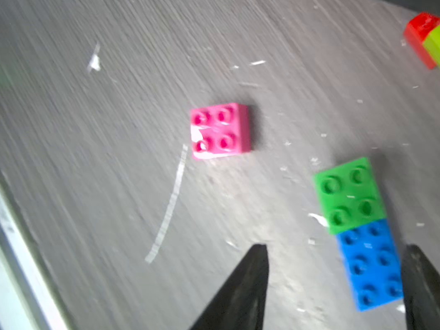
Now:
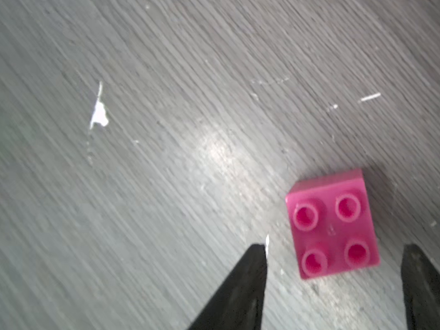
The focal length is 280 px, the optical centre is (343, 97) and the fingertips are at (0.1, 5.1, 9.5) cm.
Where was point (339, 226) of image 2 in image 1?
[216, 126]
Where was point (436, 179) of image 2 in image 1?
[292, 115]
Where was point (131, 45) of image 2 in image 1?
[119, 22]
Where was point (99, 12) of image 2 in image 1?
[103, 2]
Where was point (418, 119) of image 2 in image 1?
[285, 78]
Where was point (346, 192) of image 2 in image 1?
[224, 108]
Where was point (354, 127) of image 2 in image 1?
[246, 80]
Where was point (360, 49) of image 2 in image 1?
[255, 34]
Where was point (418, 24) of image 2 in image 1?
[291, 21]
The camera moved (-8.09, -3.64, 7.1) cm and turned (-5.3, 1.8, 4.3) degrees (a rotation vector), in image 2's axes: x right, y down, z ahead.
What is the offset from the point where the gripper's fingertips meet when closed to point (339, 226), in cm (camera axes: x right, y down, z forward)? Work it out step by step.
Match in image 1: (216, 126)
Lens distortion: small
Without the rotation = (216, 126) rotated by (5.3, -1.8, -4.3) degrees = (208, 110)
Parallax in x = 208 - 339 = -131 px
Pixels from centre = 208 - 343 = -135 px
Depth = (focal length · move right - pixels from centre · move ahead) / parallax = (280 · (-8.09) - (-135) · 7.1) / (-131) = (-2265.2 - (-958.5)) / (-131) = -1306.7 / (-131) = 10.0 cm
Right of the camera ≈ -0.1 cm
Down from the camera ≈ 4.3 cm
From the fingertips = (right, down, depth) - fingertips = (-0.1, 4.3, 10.0) - (0.1, 5.1, 9.5) = (-0.2, -0.8, 0.5) cm
If I closed now, would that point be between the fingertips? maybe
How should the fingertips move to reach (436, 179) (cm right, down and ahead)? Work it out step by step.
Match in image 1: (292, 115)
Lens distortion: small
Without the rotation = (292, 115) rotated by (5.3, -1.8, -4.3) degrees = (284, 93)
Parallax in x = 284 - 436 = -152 px
Pixels from centre = 284 - 343 = -59 px
Depth = (focal length · move right - pixels from centre · move ahead) / parallax = (280 · (-8.09) - (-59) · 7.1) / (-152) = (-2265.2 - (-418.9)) / (-152) = -1846.3 / (-152) = 12.1 cm
Right of the camera ≈ 4.1 cm
Down from the camera ≈ 3.3 cm
From the fingertips = (right, down, depth) - fingertips = (4.1, 3.3, 12.1) - (0.1, 5.1, 9.5) = (4.0, -1.8, 2.6) cm
If I closed now, would that point be between the fingertips? no
